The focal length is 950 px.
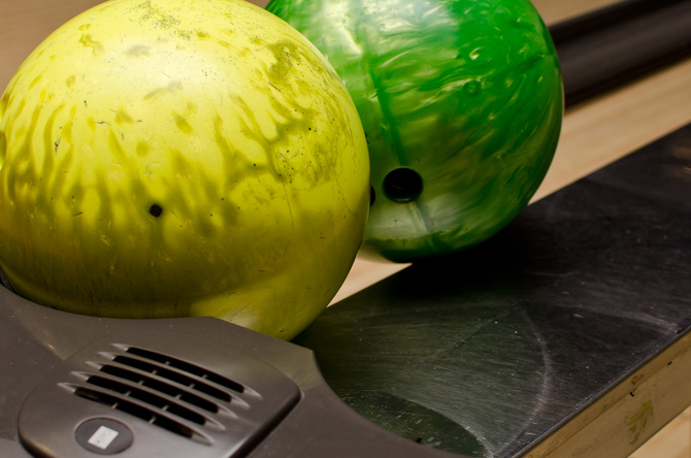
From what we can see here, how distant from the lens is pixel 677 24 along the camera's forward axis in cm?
128

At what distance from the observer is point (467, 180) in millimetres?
706

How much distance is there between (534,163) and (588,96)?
456 millimetres

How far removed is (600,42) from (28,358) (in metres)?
0.90

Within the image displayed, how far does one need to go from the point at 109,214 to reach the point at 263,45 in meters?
0.14

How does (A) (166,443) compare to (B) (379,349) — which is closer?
(A) (166,443)

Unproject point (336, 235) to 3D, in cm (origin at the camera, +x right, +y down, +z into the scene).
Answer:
(-1, 0, 60)

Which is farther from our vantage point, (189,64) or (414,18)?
(414,18)

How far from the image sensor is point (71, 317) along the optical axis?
1.83 feet

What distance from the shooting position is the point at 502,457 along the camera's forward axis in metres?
0.60

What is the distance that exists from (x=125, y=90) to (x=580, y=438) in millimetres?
386

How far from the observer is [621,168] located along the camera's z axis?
1.03m

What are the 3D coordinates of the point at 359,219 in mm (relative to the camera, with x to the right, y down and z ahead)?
(9, -6, 623)

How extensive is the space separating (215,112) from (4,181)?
0.14 metres

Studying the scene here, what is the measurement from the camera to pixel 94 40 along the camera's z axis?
1.81 ft

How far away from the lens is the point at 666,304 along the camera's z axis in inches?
30.6

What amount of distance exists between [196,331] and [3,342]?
110 millimetres

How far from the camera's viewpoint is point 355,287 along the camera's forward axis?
1.66 metres

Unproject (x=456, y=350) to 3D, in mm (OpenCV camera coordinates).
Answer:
(84, 92, 718)

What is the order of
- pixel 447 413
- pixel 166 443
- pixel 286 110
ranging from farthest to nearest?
pixel 447 413 → pixel 286 110 → pixel 166 443

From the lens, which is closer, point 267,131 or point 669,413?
point 267,131

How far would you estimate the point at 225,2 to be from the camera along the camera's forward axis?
0.59 metres

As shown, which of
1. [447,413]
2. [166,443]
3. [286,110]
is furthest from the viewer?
[447,413]
